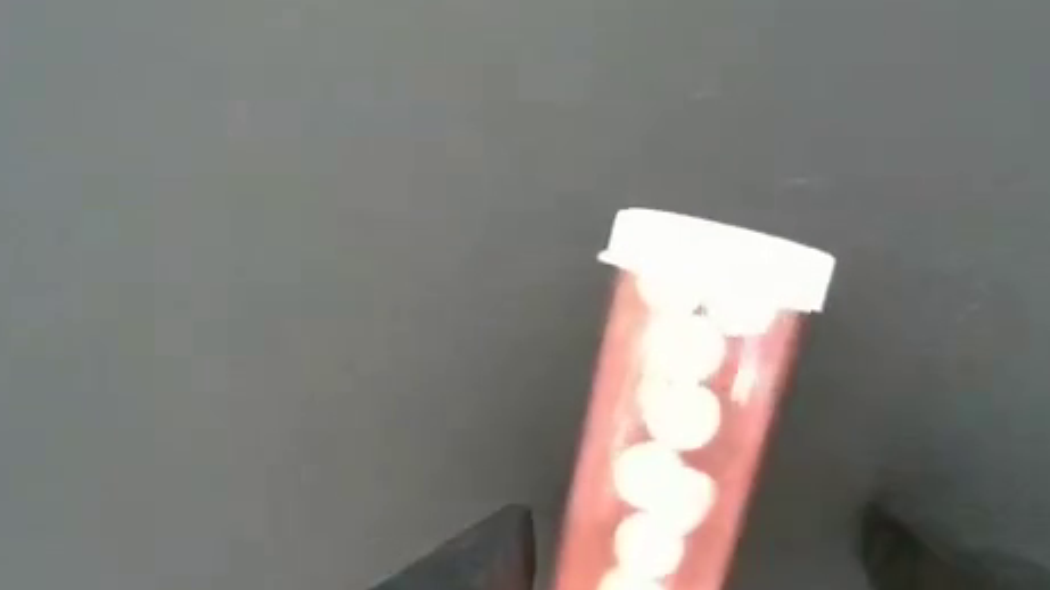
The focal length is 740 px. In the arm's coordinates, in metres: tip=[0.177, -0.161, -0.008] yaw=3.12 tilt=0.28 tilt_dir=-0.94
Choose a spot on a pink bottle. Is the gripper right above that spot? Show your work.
Pink bottle: pixel (675, 468)
Going straight down, the gripper lands at: (703, 529)
Gap right in the image ≈ -0.002 m
Gap up in the image ≈ 0.013 m
Image right, in the arm's axes = (cos(yaw), sin(yaw)) = (cos(3.12), sin(3.12)) = (-1.000, 0.022)
Image up, in the arm's axes = (-sin(yaw), cos(yaw)) = (-0.022, -1.000)
Move = gap right × image right + gap up × image up = -0.002 × (-1.000, 0.022) + 0.013 × (-0.022, -1.000) = (0.002, -0.013) m
New position = tip + move = (0.177, -0.161) + (0.002, -0.013) = (0.179, -0.174) m
Distance to move = √(0.002² + (-0.013)²) = 0.013 m
Lined up (within 0.02 m)? 0.013 < 0.02, so yes
